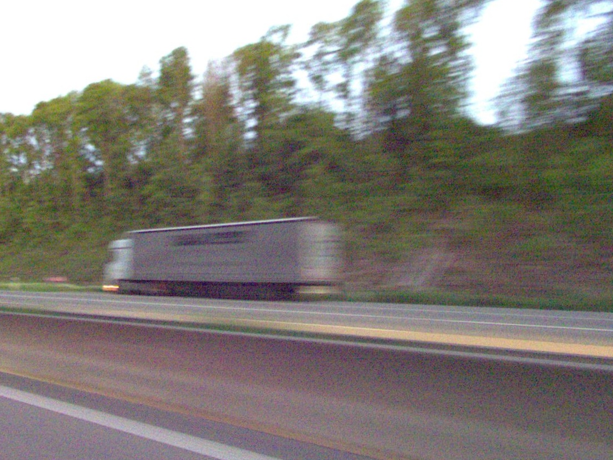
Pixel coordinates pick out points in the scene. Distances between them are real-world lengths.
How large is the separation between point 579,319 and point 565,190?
27694 millimetres

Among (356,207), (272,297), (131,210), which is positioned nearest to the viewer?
(272,297)

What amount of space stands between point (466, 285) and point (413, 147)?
24.5 metres

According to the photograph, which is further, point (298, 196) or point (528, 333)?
point (298, 196)

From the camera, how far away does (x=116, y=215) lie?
2915 inches

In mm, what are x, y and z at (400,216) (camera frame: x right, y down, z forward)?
(7732, -1075, 48830)

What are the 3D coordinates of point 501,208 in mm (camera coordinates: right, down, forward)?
(14537, -1509, 45134)

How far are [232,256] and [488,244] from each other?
64.3 ft

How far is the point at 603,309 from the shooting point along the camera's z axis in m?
23.1

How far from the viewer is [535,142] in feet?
196

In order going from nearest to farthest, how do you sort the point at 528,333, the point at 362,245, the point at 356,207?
the point at 528,333, the point at 362,245, the point at 356,207

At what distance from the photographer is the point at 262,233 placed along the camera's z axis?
93.8 ft

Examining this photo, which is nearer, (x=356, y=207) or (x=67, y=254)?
(x=356, y=207)

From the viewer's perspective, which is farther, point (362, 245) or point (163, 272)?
point (362, 245)

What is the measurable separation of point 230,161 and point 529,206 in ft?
121

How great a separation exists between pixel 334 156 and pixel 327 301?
31356 mm

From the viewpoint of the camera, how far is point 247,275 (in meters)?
29.0

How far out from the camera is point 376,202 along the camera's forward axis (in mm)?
56310

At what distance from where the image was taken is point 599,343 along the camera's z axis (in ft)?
44.0

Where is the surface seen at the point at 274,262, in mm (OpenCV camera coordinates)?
(-1646, 1601, 28108)

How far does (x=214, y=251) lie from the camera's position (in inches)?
1196

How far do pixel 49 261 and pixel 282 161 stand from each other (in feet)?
110

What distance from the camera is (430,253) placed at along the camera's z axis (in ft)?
142
